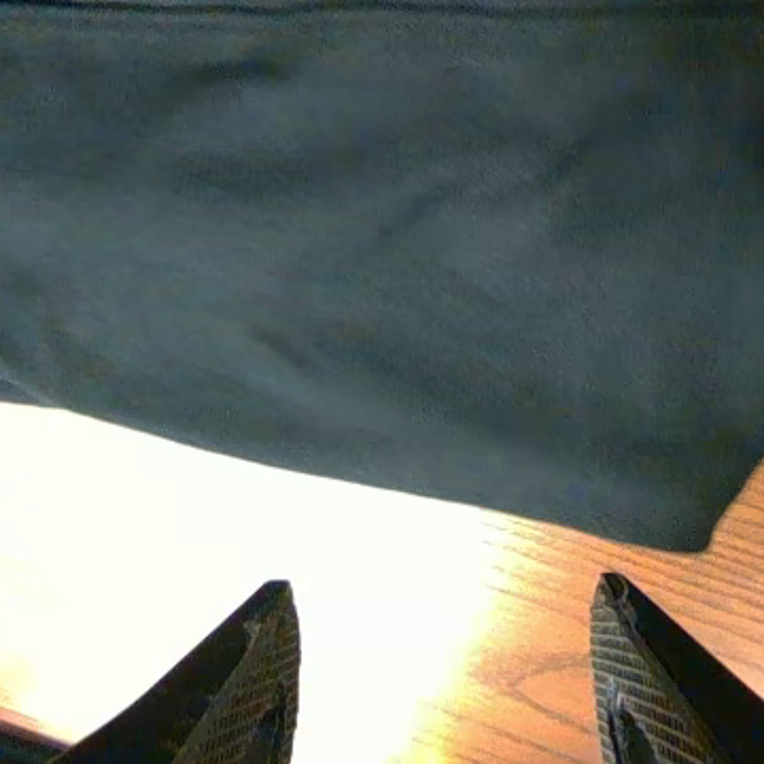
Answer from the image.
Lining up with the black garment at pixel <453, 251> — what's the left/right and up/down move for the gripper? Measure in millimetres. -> The gripper is lined up with the black garment at pixel <453, 251> once it moves 3 mm right and 27 mm up.
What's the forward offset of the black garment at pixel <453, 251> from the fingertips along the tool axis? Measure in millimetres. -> The approach-axis offset between the TCP and the black garment at pixel <453, 251> is 104 mm.
